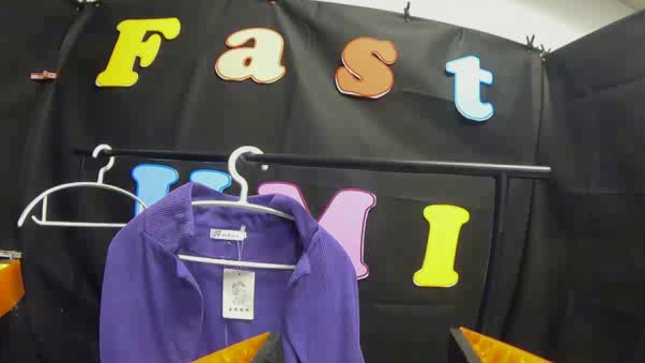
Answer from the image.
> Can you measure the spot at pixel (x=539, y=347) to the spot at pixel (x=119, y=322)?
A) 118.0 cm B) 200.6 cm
A
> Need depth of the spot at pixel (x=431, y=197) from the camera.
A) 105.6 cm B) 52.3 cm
A
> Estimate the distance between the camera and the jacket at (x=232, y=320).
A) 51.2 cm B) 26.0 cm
A
